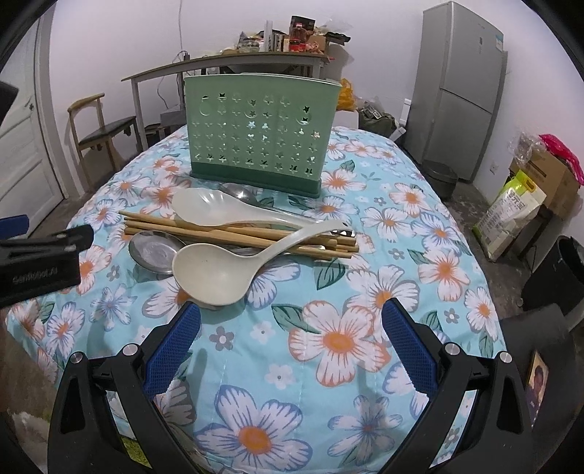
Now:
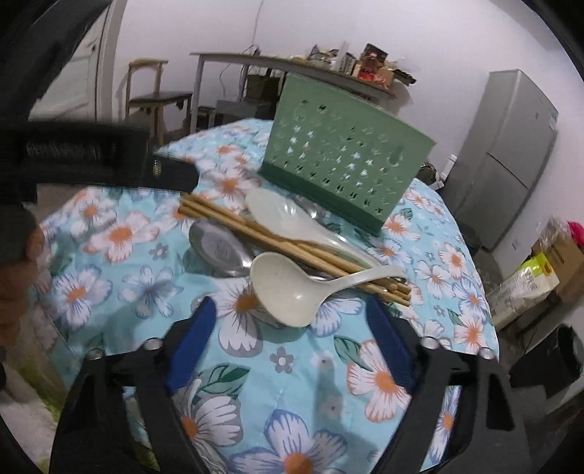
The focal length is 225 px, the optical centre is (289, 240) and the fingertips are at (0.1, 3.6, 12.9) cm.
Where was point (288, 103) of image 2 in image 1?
[193, 103]
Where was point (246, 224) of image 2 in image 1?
[177, 225]
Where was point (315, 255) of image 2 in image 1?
[244, 234]
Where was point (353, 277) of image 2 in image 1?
[281, 243]
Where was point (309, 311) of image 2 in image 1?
[240, 287]
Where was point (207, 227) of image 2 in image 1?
[143, 239]
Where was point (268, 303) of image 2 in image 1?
[193, 289]
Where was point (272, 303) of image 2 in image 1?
[198, 288]
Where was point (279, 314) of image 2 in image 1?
[205, 297]
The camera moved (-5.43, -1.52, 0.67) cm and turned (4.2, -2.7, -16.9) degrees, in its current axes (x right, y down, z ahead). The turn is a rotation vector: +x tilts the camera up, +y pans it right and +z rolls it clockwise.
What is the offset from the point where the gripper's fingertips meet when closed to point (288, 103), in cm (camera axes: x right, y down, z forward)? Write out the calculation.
Match in image 1: (193, 103)
Lens distortion: too large to triangulate
Estimated depth ≈ 23.0 cm
Right of the camera ≈ 0.0 cm
Down from the camera ≈ -16.2 cm
Offset = (right, down, depth) - fingertips = (0.0, -16.2, 23.0) - (0.1, 3.6, 12.9) = (-0.1, -19.8, 10.1) cm
Between the fingers? no
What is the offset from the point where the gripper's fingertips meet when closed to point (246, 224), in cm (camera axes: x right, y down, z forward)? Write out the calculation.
Match in image 1: (177, 225)
Lens distortion: too large to triangulate
Estimated depth ≈ 19.8 cm
Right of the camera = (x - centre x) · depth / focal length = (246 - 289) · 19.8 / 225 = -3.8 cm
Down from the camera = (y - centre y) · depth / focal length = (224 - 240) · 19.8 / 225 = -1.4 cm
Offset = (right, down, depth) - fingertips = (-3.8, -1.4, 19.8) - (0.1, 3.6, 12.9) = (-3.9, -5.0, 6.9) cm
Between the fingers? no
